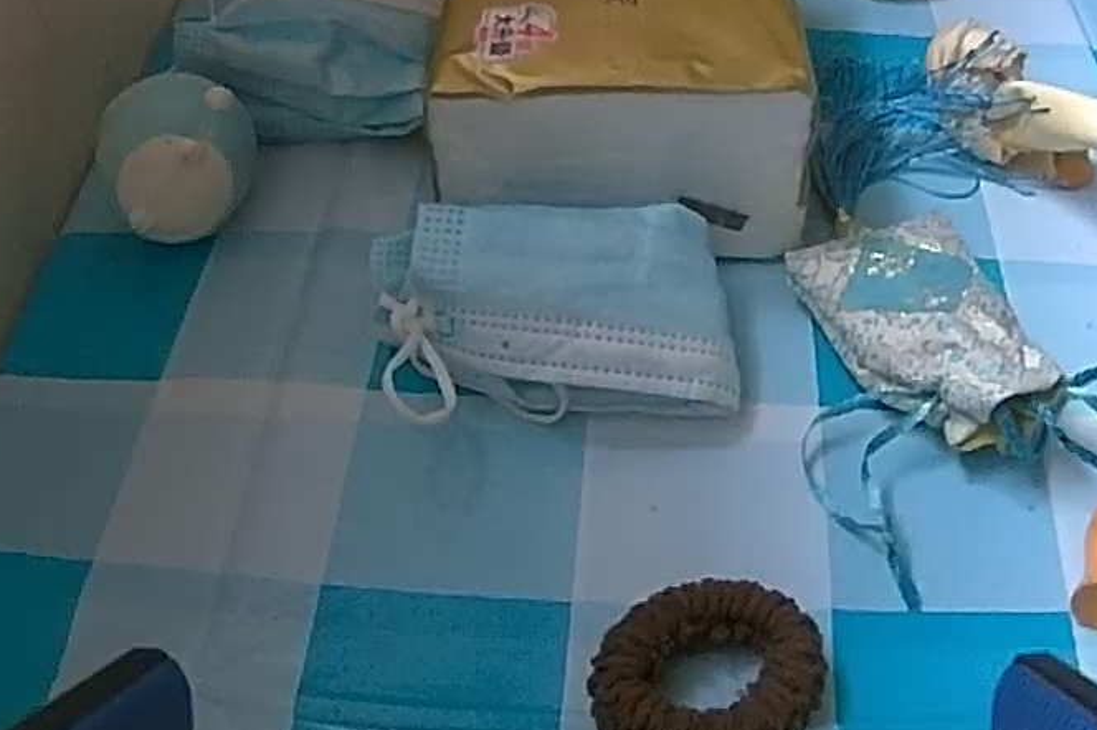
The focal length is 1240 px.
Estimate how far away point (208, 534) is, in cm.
27.8
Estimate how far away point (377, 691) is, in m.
0.251
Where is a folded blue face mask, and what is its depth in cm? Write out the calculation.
Position in the image: (569, 308)
Edges: (380, 311), (729, 313)
Apparent size = sqrt((729 - 380)^2 + (313 - 311)^2) = 349 px
True size: about 8.4 cm
Distance from the camera = focal length * true size / apparent size = 1240 * 8.4 / 349 = 29.8 cm
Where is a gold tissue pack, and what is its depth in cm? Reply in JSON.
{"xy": [618, 40], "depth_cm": 29.9}
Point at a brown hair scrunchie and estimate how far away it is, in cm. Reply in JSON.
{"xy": [709, 679], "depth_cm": 25.2}
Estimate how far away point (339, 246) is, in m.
0.341
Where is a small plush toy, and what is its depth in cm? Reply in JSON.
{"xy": [175, 164], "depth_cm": 31.4}
